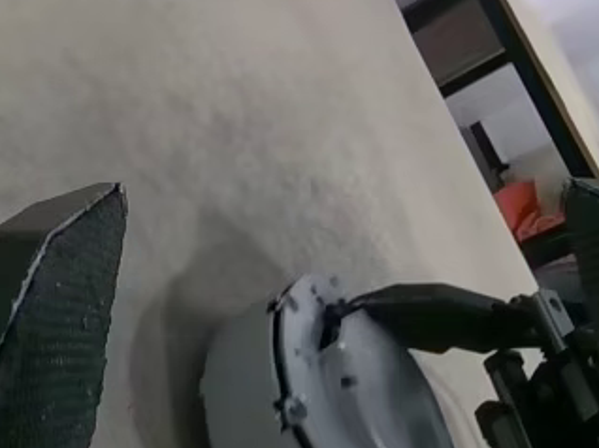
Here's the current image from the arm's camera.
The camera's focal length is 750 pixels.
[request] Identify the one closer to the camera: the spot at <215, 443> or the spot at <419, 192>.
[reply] the spot at <215, 443>
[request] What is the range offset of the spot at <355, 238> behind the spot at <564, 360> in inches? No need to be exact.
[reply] about 3 inches
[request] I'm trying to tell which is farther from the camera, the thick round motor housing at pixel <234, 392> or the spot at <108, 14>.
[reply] the spot at <108, 14>
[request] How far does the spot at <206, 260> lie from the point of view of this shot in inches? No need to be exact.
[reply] about 9 inches
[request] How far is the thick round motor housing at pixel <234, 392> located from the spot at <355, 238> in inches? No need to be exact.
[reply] about 6 inches
